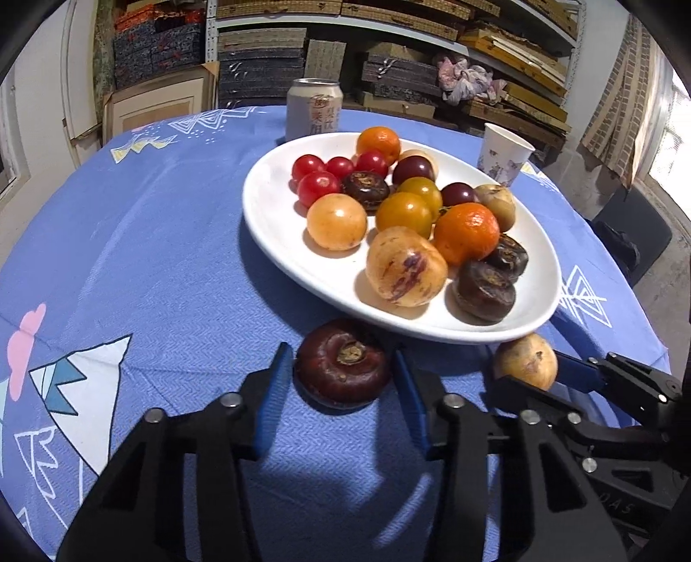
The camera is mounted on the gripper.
Distance from the drink can near <314, 108> to the paper cup near <503, 151>?
a. 13.5 inches
b. 20.3 inches
c. 9.0 inches
d. 6.0 inches
Answer: c.
what depth is the paper cup near <503, 151> at
a. 3.2 inches
b. 5.6 inches
c. 9.8 inches
Answer: c.
Say the depth of the dark red round fruit near <343, 372>.
a. 4.1 inches
b. 2.0 inches
Answer: a.
In this picture, how far from the camera is the spot at <129, 302>?
a. 15.0 inches
b. 8.8 inches
c. 5.2 inches
Answer: c.
Of the two, the drink can near <314, 108> and the spot at <361, 403>, which is closest to the camera?
a. the drink can near <314, 108>
b. the spot at <361, 403>
Answer: b.
What distance is the spot at <294, 99> from the camera at?
a. 5.9 inches
b. 3.7 inches
c. 2.3 inches
d. 9.4 inches
Answer: d.
Depth-wise, which is further back, the spot at <175, 121> or the spot at <489, 440>?
a. the spot at <489, 440>
b. the spot at <175, 121>
Answer: b.
